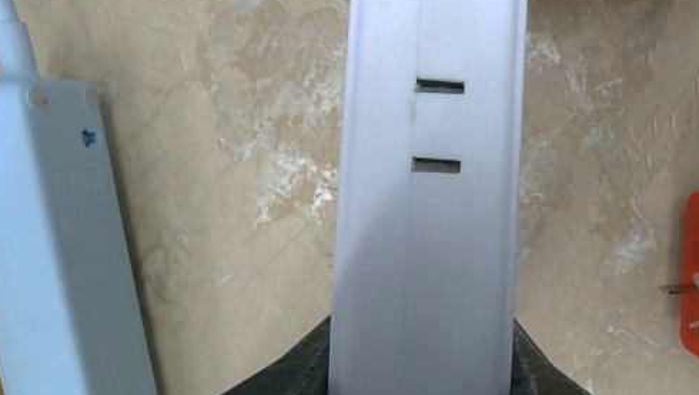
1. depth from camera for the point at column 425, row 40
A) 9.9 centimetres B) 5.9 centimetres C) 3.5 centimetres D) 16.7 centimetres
A)
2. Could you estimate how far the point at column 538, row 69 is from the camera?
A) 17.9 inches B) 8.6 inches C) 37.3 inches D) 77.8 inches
B)
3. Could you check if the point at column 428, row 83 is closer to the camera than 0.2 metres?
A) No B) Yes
B)
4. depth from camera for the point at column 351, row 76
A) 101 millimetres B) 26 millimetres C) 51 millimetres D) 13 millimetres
A)
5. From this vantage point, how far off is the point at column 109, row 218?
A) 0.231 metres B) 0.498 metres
A)
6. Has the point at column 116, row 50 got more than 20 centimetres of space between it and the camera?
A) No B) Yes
B)
